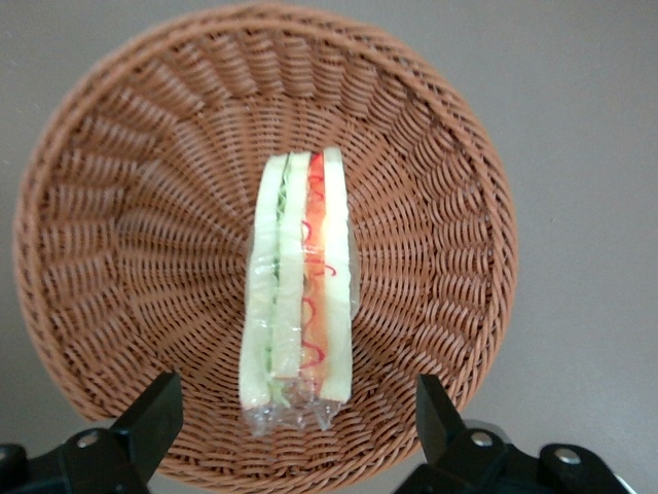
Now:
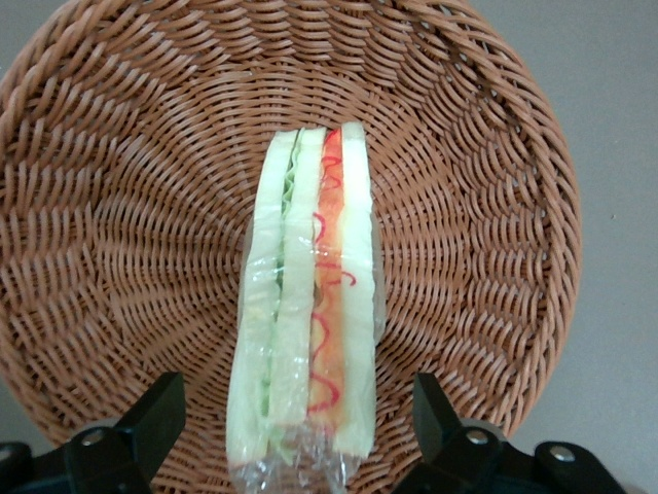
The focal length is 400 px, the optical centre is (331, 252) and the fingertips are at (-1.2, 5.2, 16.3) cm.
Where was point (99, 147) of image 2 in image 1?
[122, 170]
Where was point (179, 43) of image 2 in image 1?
[190, 86]
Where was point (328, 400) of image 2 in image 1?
[315, 359]
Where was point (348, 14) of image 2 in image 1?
[326, 63]
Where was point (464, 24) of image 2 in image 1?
[417, 71]
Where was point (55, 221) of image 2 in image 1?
[85, 233]
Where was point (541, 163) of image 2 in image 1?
[482, 178]
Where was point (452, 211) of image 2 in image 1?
[417, 218]
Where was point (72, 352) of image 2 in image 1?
[100, 343]
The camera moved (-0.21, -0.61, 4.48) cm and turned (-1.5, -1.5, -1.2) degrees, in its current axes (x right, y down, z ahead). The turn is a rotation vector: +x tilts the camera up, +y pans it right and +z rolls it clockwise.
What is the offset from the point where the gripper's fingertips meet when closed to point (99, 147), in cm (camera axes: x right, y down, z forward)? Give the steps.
Match in image 1: (122, 170)
Lens distortion: small
Corrected for the turn = (122, 170) rotated by (1.5, 1.5, 1.2) degrees = (136, 156)
Disparity in x = 136 - 99 = 37 px
Pixels from centre = 136 - 331 = -195 px
Depth = (focal length * move right - pixels from centre * move ahead) / disparity = (400 * (-0.21) - (-195) * 4.48) / 37 = (-84 - (-873.6)) / 37 = 789.6 / 37 = 21.3 cm
Right of the camera: about -12.5 cm
Down from the camera: about -5.7 cm
From the fingertips = (right, down, depth) - fingertips = (-12.5, -5.7, 21.3) - (-1.2, 5.2, 16.3) = (-11.3, -10.9, 5.0) cm
If I closed now, would that point be between the fingertips? no
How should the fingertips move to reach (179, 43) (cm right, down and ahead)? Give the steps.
Match in image 1: (190, 86)
Lens distortion: small
Corrected for the turn = (190, 86) rotated by (1.5, 1.5, 1.2) degrees = (204, 72)
Disparity in y = 72 - 43 = 29 px
Pixels from centre = 72 - 252 = -180 px
Depth = (focal length * move down - pixels from centre * move ahead) / disparity = (400 * (-0.61) - (-180) * 4.48) / 29 = (-244 - (-806.4)) / 29 = 562.4 / 29 = 19.4 cm
Right of the camera = (x - centre x) * depth / focal length = (179 - 331) * 19.4 / 400 = -7.4 cm
Down from the camera = (y - centre y) * depth / focal length = (43 - 252) * 19.4 / 400 = -10.1 cm
From the fingertips = (right, down, depth) - fingertips = (-7.4, -10.1, 19.4) - (-1.2, 5.2, 16.3) = (-6.2, -15.3, 3.1) cm
If I closed now, would that point be between the fingertips? no
